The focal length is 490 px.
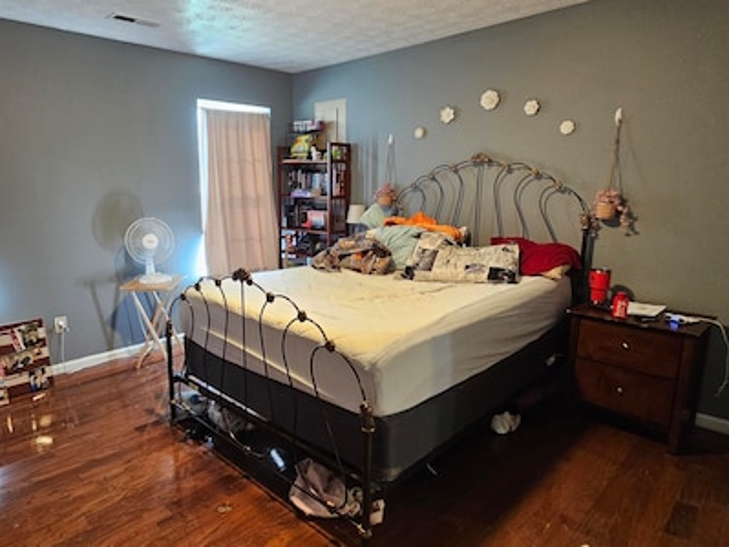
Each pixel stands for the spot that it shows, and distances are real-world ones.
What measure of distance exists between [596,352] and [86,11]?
3567mm

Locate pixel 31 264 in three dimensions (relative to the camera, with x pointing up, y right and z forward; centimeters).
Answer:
(6, -233, 319)

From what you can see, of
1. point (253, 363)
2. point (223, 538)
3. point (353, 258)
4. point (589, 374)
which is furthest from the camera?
point (353, 258)

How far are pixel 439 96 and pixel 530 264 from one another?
4.85 ft

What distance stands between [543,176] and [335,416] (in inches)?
89.3

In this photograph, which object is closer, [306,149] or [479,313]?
[479,313]

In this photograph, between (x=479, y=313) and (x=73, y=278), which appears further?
(x=73, y=278)

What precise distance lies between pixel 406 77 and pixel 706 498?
10.5 feet

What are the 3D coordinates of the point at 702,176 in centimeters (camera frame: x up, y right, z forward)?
(52, 178, 289)

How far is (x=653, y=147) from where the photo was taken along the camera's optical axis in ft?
9.87

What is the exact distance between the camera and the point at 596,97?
3152 mm

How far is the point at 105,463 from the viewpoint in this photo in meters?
2.35

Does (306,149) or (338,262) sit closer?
(338,262)

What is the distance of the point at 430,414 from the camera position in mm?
2101

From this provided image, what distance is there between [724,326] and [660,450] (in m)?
0.77

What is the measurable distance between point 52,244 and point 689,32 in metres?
4.09

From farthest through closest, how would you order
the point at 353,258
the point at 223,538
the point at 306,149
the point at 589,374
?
1. the point at 306,149
2. the point at 353,258
3. the point at 589,374
4. the point at 223,538

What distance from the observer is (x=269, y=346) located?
7.26ft

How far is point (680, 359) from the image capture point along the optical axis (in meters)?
2.65

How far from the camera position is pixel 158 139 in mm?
3787

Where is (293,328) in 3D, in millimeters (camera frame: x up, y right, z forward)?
(-232, -309, 2063)

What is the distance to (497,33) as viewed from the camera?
11.3 feet

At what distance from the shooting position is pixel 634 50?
118 inches
